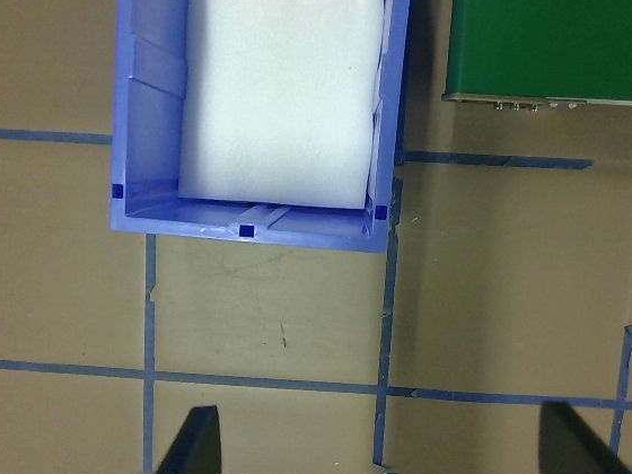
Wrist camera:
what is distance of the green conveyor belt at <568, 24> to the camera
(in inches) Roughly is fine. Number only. 16
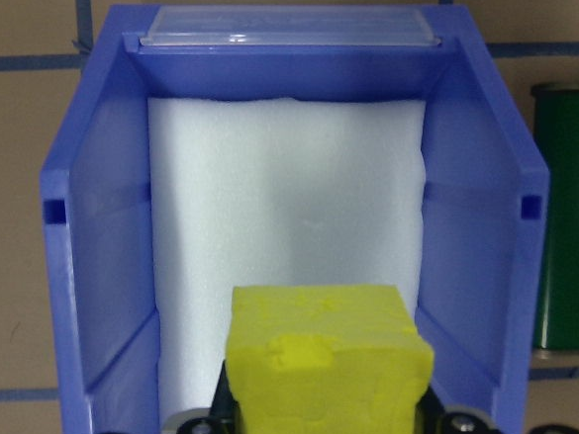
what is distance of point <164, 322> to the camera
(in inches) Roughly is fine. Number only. 12
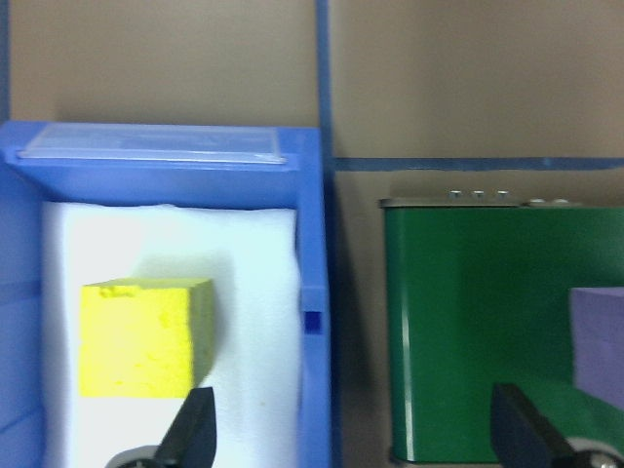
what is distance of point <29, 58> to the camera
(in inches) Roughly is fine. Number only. 12
